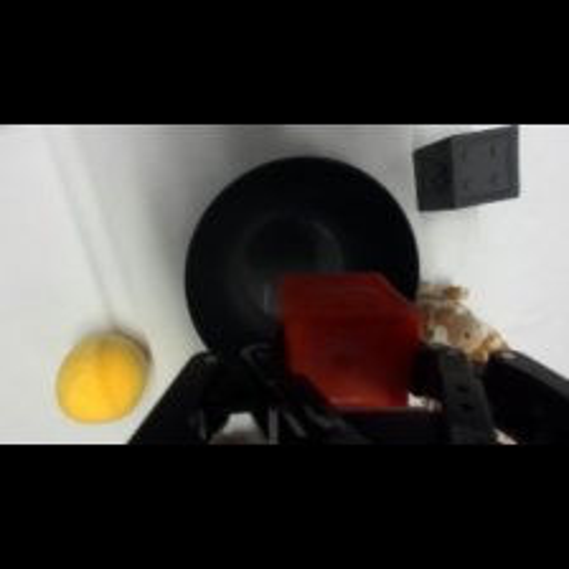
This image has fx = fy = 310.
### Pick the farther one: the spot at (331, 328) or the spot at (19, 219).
the spot at (19, 219)

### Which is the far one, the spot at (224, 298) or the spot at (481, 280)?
the spot at (481, 280)

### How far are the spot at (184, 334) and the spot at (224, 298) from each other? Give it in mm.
approximately 56 millimeters

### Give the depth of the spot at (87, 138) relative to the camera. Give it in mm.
approximately 250 millimeters

